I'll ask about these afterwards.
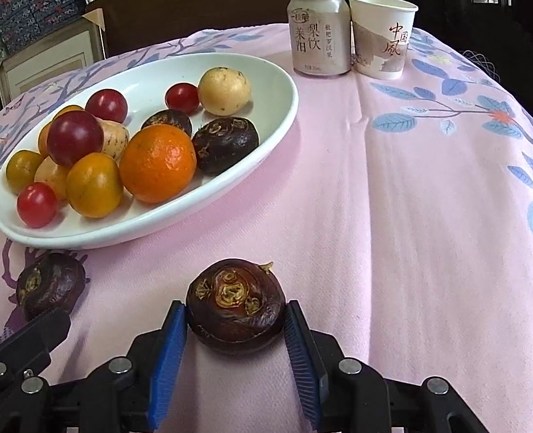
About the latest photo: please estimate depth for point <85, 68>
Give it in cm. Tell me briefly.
About 44.4 cm from the camera.
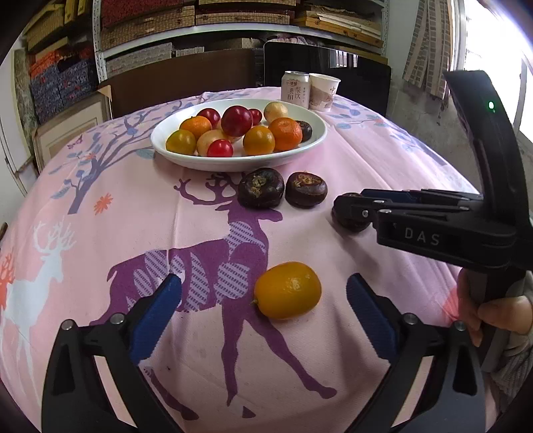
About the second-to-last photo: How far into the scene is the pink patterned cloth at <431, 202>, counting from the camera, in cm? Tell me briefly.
Its depth is about 15.7 cm.
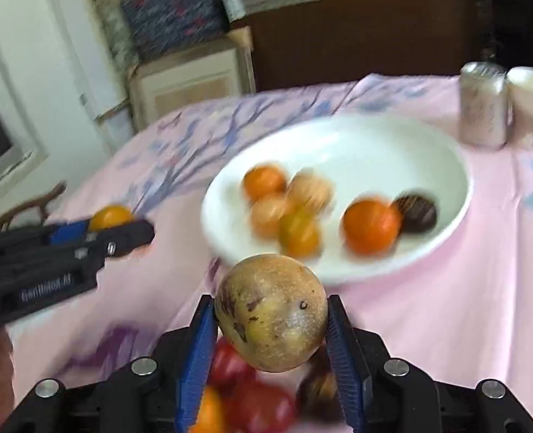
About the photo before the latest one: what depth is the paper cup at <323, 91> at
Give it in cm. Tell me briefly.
About 37.2 cm.
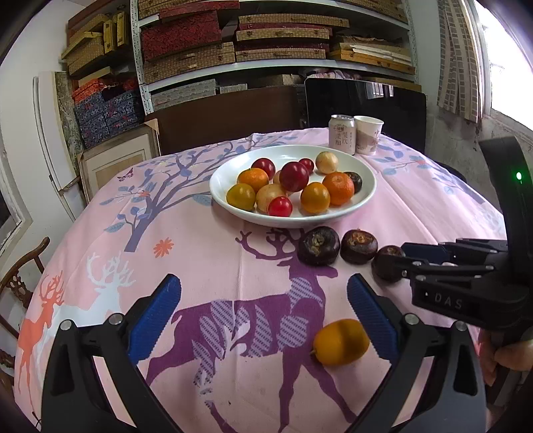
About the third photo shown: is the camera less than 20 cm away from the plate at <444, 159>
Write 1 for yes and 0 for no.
0
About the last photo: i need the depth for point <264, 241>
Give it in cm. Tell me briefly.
Around 23.9 cm.
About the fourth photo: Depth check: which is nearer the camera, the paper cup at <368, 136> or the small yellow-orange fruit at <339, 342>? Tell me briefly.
The small yellow-orange fruit is in front.
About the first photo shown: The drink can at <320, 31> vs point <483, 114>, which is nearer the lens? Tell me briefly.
Pretty sure it's point <483, 114>.
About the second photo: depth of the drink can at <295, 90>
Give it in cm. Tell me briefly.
36.6 cm from the camera.
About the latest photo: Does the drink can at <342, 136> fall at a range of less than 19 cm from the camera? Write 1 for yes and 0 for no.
0
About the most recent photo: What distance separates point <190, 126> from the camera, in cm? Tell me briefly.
The camera is 102.3 cm from point <190, 126>.
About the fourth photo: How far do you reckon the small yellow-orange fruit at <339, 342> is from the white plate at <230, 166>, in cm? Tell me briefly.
~32.4 cm
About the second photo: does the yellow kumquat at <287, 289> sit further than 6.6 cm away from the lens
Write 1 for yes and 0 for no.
1
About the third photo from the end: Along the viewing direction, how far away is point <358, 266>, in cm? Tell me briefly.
Close to 15.2 cm.
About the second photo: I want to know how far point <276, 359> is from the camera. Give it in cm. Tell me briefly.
Roughly 10.5 cm.
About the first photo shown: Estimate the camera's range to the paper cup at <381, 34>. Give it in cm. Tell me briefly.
23.9 cm or so.
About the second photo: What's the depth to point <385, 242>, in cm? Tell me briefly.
Estimated at 9.8 cm.
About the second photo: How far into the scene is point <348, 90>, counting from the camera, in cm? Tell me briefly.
It's roughly 105.8 cm from the lens.
